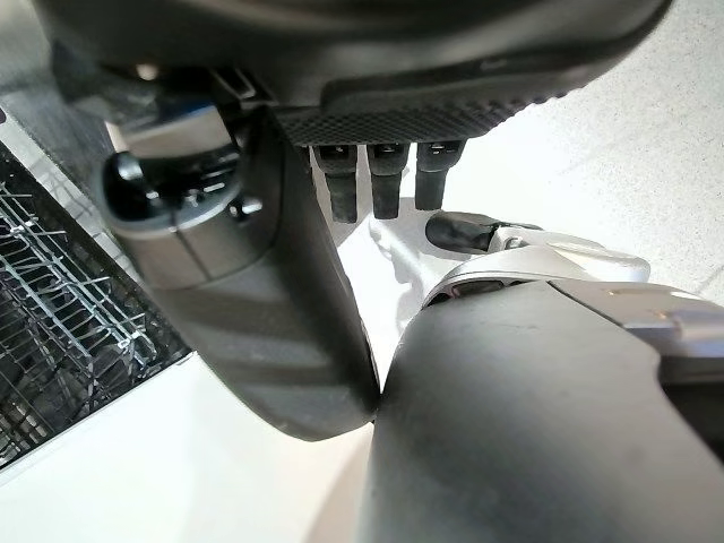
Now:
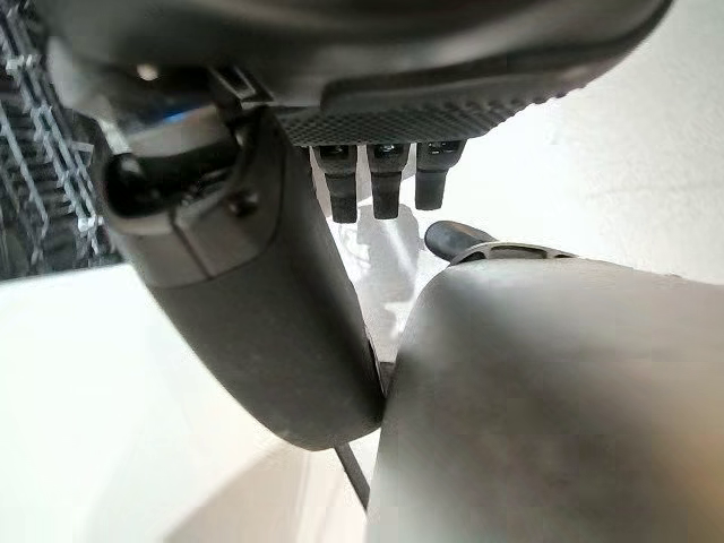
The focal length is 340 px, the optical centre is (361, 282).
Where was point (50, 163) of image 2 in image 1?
[78, 299]
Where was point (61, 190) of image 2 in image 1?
[95, 319]
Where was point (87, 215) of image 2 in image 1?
[124, 337]
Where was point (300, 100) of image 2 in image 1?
on the gripper
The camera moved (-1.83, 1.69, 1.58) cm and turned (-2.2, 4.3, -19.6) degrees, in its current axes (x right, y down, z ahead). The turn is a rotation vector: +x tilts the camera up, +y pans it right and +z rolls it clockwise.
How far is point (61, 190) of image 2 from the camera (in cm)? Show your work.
In image 1: (95, 319)
Lens distortion: small
With the camera's turn undone = (95, 319) rotated by (2.2, -4.3, 19.6) degrees = (57, 206)
Parallax in y = 206 - 190 = 16 px
Pixels from centre = 206 - 282 = -76 px
Depth = (focal length * move down - pixels from centre * move ahead) / parallax = (340 * 1.69 - (-76) * 1.58) / 16 = (574.6 - (-120.08)) / 16 = 694.68 / 16 = 43.4 cm
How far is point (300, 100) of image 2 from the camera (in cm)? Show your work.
In image 1: it moves with the camera, so can't triangulate
Estimated depth ≈ 5.4 cm
